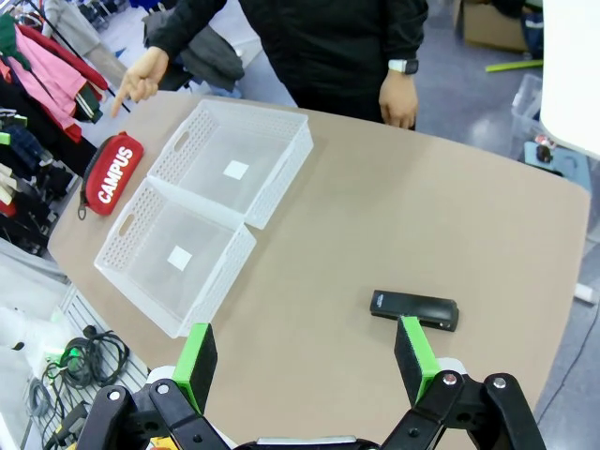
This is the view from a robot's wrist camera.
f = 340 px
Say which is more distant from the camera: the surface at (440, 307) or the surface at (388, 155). The surface at (388, 155).
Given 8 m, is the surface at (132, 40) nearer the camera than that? Yep.
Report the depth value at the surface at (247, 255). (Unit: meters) Approximately 0.573 m.
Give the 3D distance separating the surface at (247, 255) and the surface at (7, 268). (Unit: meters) Approximately 1.726 m.
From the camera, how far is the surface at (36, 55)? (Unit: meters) Approximately 1.267 m.
